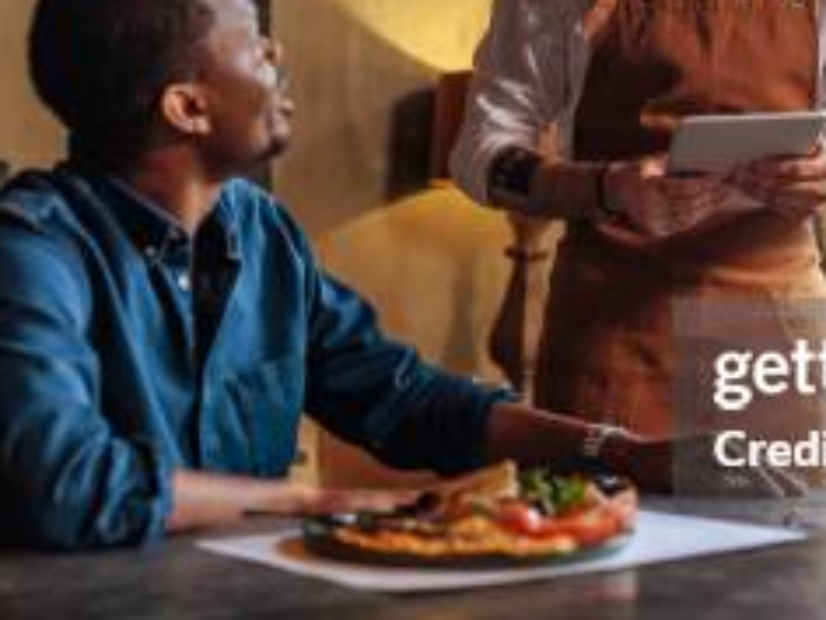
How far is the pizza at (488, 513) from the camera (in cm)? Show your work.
Endpoints: (302, 526), (638, 513)
Real size ≈ 29.3 cm
Size in pixels = √((638 − 302)² + (526 − 513)²) = 336 px
Focal length ≈ 2040 px
Distance = focal length × real size / size in pixels = 2040 × 29.3 / 336 = 177.9 cm
